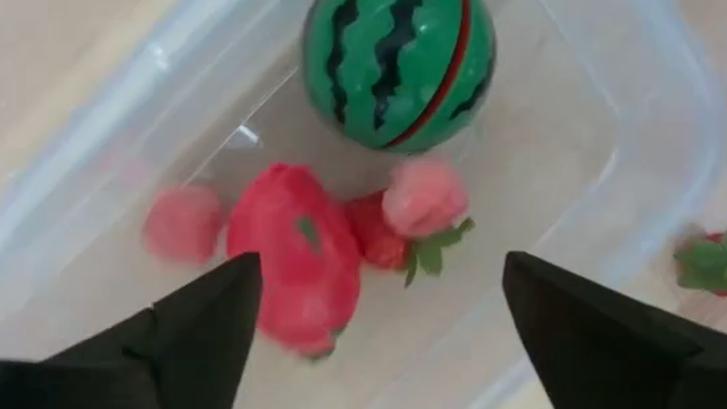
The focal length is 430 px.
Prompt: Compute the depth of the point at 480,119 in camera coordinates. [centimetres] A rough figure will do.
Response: ~19 cm

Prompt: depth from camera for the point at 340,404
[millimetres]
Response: ~206 mm

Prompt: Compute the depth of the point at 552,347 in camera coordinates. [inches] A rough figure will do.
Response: ~3 in

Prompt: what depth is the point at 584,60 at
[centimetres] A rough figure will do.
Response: ~19 cm

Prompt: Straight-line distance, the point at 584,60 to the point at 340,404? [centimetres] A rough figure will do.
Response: ~20 cm

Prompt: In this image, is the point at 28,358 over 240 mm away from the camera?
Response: No

